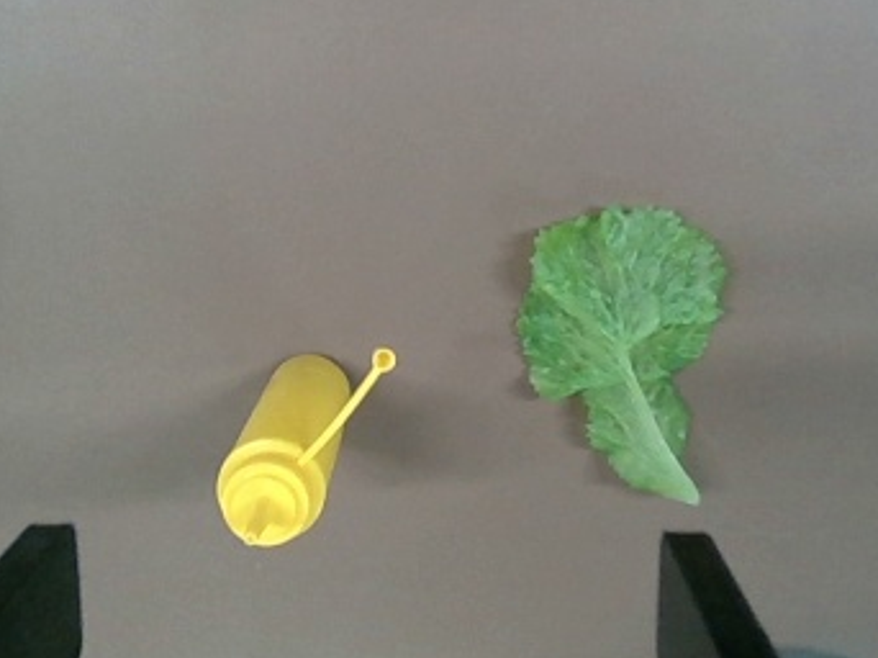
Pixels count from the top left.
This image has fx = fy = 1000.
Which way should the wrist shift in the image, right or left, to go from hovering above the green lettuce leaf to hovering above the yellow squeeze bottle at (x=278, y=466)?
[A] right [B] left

B

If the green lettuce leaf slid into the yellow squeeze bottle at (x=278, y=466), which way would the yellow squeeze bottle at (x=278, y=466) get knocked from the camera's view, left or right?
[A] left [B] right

A

